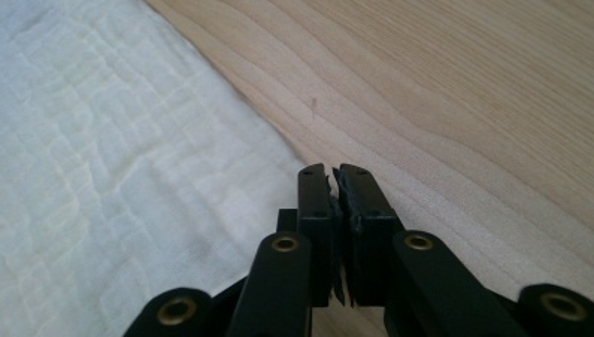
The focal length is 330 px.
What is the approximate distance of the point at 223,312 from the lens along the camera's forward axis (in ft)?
0.198

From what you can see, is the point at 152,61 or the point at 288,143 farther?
the point at 152,61

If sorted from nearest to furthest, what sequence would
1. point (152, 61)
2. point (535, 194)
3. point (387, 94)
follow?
1. point (535, 194)
2. point (387, 94)
3. point (152, 61)

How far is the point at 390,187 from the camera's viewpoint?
116mm

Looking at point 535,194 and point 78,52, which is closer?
point 535,194

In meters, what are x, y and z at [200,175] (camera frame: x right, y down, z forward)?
(-0.037, 0.003, 0.125)

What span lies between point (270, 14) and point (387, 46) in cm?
5.9

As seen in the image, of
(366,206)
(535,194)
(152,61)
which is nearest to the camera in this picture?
(366,206)

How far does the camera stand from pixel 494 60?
0.437 feet

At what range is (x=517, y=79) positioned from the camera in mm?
128

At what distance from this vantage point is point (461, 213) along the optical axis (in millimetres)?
109

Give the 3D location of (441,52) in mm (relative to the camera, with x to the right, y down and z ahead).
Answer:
(62, -50, 138)

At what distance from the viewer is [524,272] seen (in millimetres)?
100

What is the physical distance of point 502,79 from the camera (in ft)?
0.424

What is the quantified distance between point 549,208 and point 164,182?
0.138m

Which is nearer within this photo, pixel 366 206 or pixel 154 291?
pixel 366 206

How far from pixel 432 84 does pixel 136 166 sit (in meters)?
0.124

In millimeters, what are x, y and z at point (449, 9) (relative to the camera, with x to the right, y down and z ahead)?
(71, -73, 147)

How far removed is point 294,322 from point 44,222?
121 millimetres

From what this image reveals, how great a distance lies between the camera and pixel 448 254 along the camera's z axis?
63mm

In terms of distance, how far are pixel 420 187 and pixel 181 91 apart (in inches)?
4.20

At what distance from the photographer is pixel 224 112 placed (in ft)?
0.447

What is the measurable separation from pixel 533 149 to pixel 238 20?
139 mm
